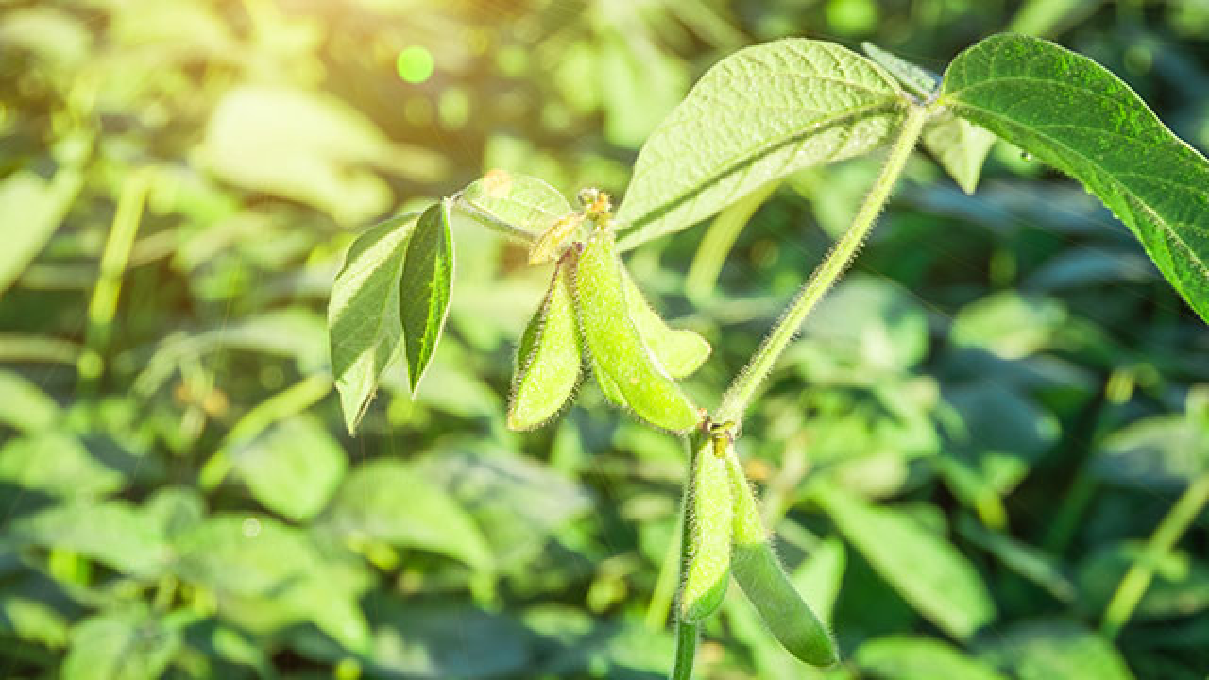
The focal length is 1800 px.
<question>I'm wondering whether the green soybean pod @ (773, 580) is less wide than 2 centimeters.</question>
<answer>Yes.</answer>
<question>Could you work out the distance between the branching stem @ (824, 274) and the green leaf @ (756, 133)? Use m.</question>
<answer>The Euclidean distance from the branching stem @ (824, 274) to the green leaf @ (756, 133) measures 0.042 meters.</answer>
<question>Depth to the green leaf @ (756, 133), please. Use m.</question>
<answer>From the viewpoint of this photo, the green leaf @ (756, 133) is 0.380 meters away.</answer>
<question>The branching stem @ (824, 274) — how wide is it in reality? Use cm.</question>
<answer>For the branching stem @ (824, 274), the width is 0.4 centimeters.</answer>
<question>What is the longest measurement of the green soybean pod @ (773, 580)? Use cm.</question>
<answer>The span of the green soybean pod @ (773, 580) along its longest direction is 4.3 centimeters.</answer>
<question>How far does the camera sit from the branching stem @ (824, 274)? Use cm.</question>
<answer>From where the picture was taken, the branching stem @ (824, 274) is about 35.5 centimeters away.</answer>
